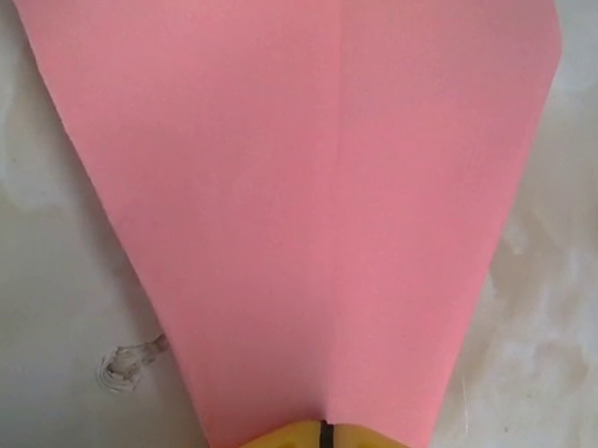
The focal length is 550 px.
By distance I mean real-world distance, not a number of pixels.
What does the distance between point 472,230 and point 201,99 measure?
0.058m

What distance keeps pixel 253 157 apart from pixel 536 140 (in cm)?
6.6

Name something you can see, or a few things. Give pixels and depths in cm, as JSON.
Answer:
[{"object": "paper", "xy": [303, 154], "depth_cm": 9.4}]

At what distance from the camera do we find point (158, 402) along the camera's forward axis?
0.083m

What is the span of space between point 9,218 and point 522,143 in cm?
9.7

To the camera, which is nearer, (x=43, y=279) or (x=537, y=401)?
(x=43, y=279)

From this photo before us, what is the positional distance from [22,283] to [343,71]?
2.43 inches

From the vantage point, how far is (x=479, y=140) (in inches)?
4.33

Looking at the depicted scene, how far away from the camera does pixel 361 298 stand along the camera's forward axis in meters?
0.097

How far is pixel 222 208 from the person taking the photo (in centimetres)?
8.8

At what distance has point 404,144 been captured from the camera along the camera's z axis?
102mm

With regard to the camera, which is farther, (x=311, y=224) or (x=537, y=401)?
(x=537, y=401)

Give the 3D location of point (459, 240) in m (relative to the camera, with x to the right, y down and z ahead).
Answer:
(0.032, 0.003, 0.107)

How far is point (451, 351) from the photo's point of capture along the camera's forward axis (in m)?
0.106

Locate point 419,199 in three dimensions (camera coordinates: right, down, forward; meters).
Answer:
(0.023, -0.005, 0.103)

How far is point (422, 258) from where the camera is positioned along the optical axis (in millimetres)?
103

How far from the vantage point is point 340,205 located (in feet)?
0.316
